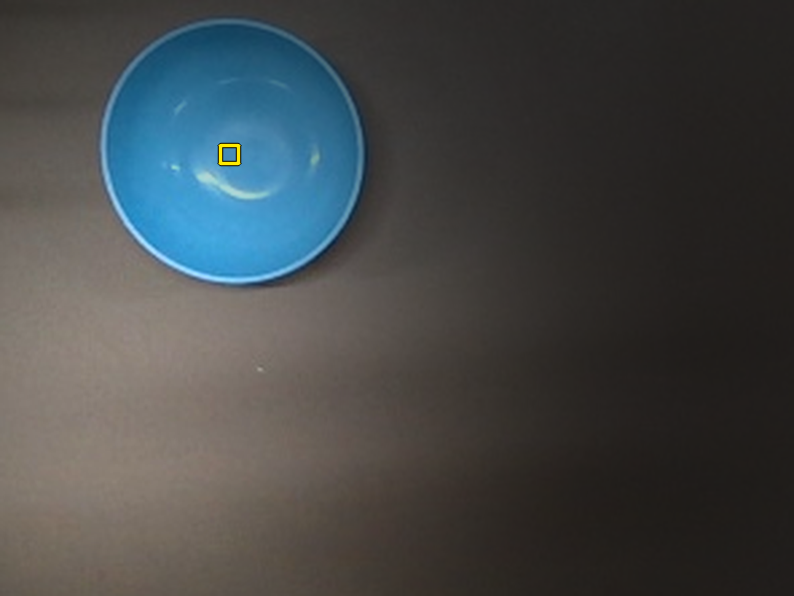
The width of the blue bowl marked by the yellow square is 14 cm.
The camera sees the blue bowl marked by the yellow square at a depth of 57 cm.
